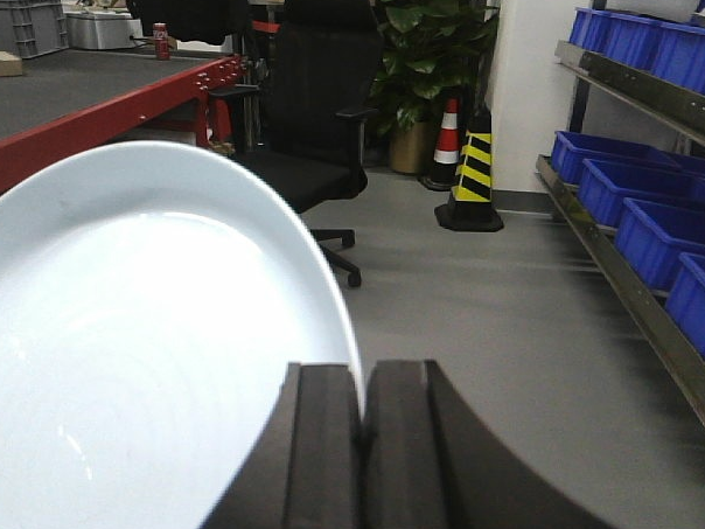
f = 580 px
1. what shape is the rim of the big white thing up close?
it has a smooth, rounded rim.
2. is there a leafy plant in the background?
yes, behind the chair
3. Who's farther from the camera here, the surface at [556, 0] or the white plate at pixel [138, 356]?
surface at [556, 0]
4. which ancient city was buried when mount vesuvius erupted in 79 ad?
pompeii
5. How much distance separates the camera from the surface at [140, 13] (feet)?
8
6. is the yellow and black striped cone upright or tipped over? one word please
upright
